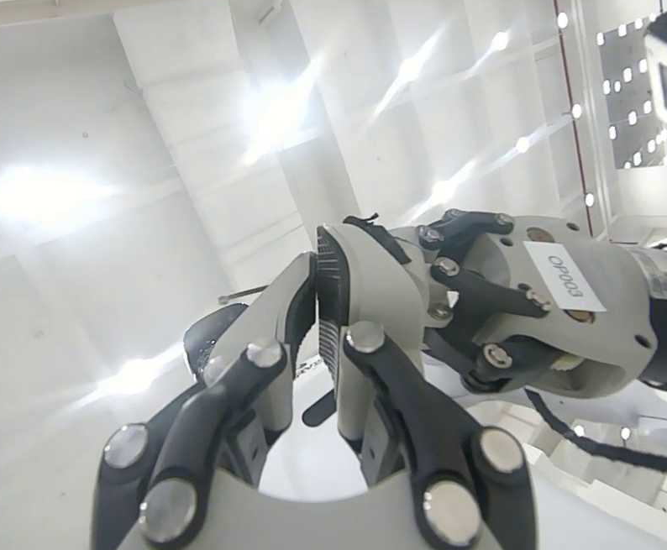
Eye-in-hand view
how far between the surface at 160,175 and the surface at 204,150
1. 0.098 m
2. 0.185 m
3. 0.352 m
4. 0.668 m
3
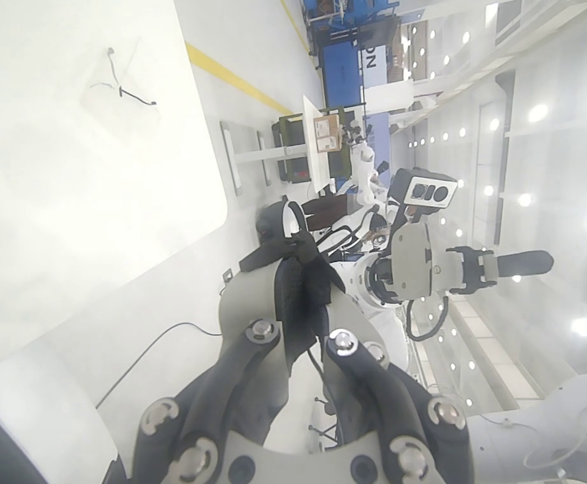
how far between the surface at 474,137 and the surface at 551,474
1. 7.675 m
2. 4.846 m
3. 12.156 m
1
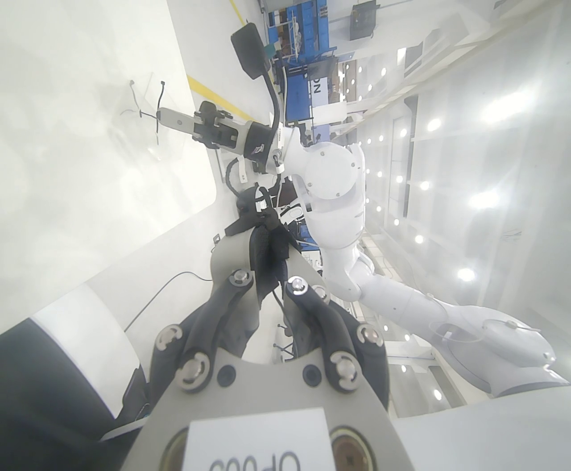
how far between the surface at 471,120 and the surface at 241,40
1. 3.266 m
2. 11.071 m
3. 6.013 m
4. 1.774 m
3
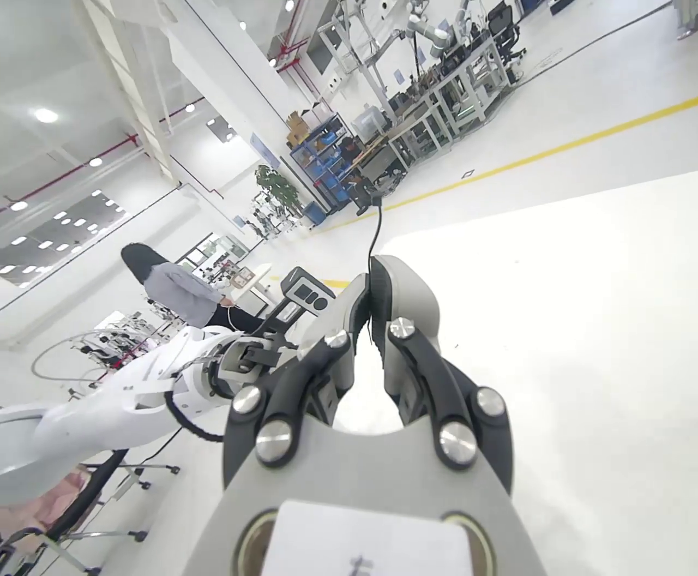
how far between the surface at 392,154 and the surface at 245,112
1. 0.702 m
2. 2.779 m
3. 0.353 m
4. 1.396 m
2
